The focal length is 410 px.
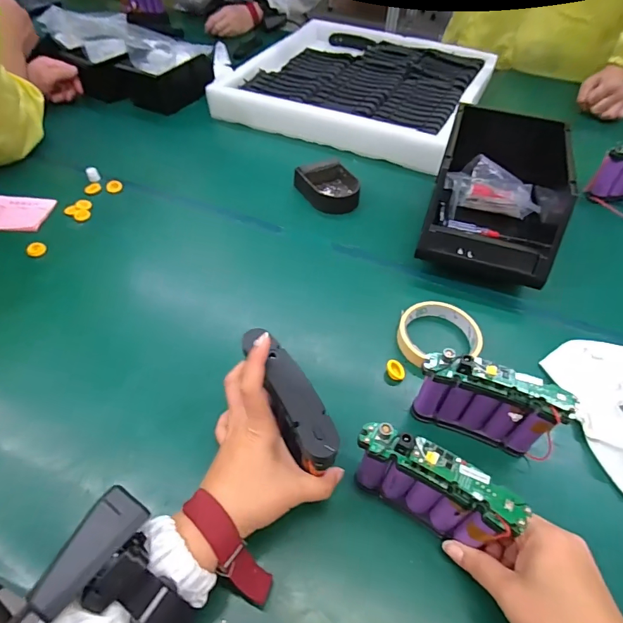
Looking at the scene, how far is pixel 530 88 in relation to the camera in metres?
0.978

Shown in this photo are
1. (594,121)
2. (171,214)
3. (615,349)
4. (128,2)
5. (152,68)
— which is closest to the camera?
(615,349)

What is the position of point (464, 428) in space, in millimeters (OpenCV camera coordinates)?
(144, 110, 390)

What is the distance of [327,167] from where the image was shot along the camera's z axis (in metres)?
0.644

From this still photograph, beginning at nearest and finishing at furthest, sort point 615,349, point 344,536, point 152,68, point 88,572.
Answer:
1. point 88,572
2. point 344,536
3. point 615,349
4. point 152,68

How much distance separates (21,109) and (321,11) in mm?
867

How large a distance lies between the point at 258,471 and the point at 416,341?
25.0cm

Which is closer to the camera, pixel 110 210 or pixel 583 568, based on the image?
pixel 583 568

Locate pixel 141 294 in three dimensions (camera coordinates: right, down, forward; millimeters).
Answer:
(-218, -22, 531)

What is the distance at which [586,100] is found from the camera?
0.823m

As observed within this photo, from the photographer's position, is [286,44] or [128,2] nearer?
[286,44]

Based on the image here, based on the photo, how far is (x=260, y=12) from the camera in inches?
43.04

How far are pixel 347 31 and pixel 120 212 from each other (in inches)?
31.55

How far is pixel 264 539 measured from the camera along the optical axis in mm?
337

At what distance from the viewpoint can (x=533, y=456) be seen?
37.9cm

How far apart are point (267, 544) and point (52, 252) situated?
18.54 inches

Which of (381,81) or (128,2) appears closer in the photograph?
(381,81)

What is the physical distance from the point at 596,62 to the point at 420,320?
0.807m

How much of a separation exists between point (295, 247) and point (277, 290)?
83mm

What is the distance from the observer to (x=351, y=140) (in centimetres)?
71.9

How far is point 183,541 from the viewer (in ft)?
0.882

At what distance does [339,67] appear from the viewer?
861 millimetres

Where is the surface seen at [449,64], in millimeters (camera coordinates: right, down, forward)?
(299, -534, 893)
